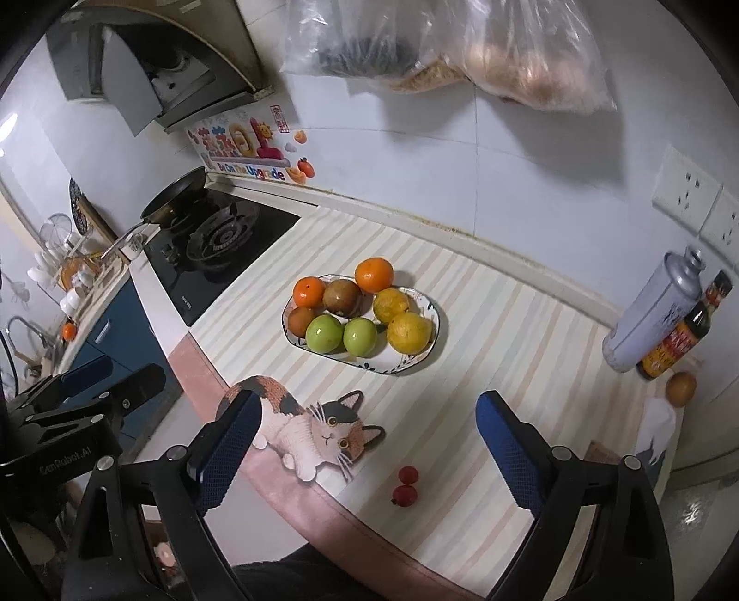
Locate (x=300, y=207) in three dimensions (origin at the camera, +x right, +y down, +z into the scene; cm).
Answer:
(-18.6, -29.8, 74.2)

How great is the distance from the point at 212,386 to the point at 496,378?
0.503m

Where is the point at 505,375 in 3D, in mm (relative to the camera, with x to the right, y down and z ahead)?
(208, 91, 389)

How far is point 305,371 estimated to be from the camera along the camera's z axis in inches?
18.25

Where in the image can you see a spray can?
[656, 315]

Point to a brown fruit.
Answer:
(680, 389)

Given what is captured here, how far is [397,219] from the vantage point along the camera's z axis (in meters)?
0.579

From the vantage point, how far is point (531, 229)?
0.387 meters

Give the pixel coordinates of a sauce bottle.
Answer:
(679, 338)

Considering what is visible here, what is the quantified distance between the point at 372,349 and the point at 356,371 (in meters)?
0.050

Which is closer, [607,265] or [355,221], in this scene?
[607,265]

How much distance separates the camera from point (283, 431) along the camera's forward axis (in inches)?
16.19

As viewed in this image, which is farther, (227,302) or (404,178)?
(227,302)

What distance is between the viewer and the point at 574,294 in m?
0.398

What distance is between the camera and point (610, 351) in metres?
0.336

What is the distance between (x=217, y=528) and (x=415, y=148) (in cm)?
163.5

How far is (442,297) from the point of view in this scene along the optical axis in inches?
19.20

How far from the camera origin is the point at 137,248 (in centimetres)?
90.3

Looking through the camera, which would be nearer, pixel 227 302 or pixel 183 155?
pixel 227 302

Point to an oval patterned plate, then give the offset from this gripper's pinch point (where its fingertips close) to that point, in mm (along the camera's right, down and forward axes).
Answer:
(432, 314), offset (101, -36, 316)

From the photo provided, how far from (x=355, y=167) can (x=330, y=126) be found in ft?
0.344
